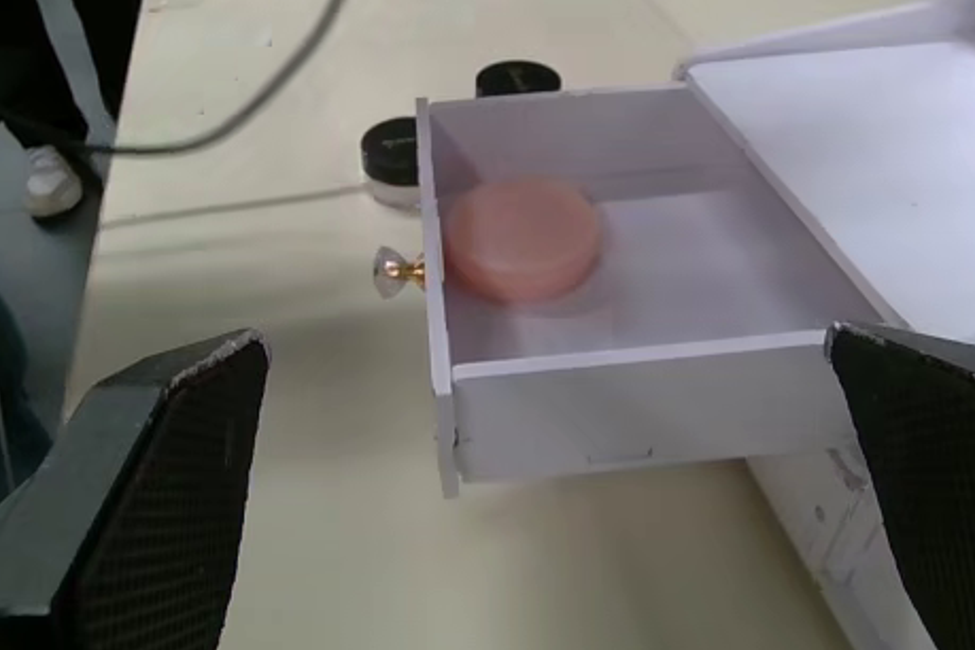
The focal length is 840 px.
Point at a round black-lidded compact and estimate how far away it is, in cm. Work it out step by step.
Location: (394, 141)
Endpoints: (388, 122), (392, 205)
Span in pixels = √((392 - 388)² + (205 - 122)²) = 83 px
Actual span ≈ 4.7 cm
Depth = focal length · actual span / span in pixels = 840 · 4.7 / 83 = 47.6 cm
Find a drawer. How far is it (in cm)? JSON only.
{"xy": [680, 357], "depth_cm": 21.2}
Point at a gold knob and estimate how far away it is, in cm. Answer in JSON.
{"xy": [394, 272], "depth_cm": 27.3}
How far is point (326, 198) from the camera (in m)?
0.46
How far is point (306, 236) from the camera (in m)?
0.43
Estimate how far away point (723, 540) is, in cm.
29.8
